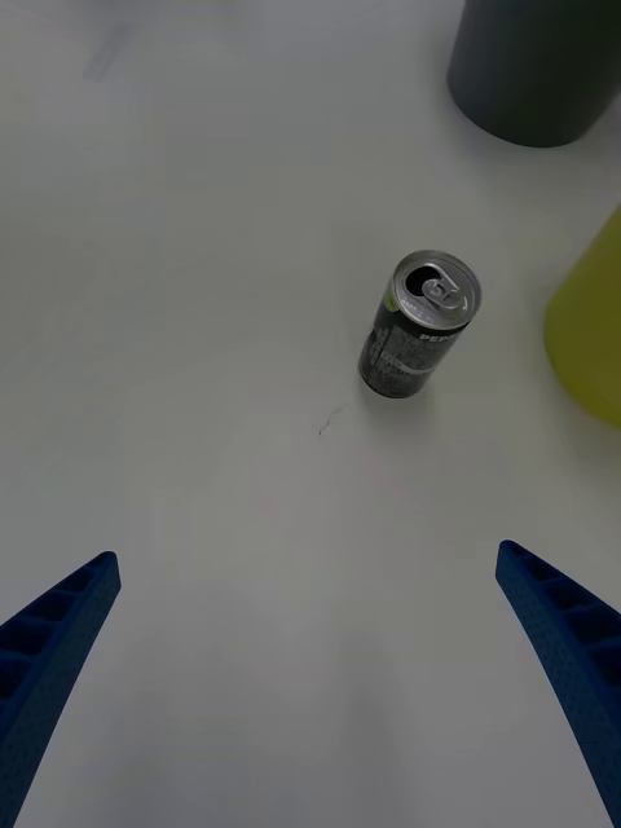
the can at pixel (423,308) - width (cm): 4.7
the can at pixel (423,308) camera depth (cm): 27.8
